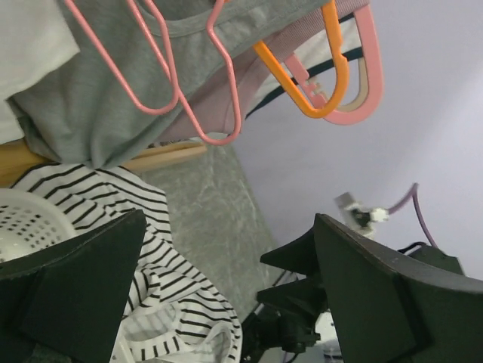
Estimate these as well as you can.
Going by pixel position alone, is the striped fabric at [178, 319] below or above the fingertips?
below
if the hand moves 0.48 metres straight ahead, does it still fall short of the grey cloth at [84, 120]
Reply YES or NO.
NO
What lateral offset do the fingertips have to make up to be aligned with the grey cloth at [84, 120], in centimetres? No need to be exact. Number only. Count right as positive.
-19
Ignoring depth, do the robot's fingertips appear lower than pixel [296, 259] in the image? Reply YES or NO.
NO
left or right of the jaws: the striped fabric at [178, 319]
left
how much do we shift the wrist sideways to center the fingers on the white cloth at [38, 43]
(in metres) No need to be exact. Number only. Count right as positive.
-0.11
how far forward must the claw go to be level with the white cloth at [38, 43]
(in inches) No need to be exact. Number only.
4
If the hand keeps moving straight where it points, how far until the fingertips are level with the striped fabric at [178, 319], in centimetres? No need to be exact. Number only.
6
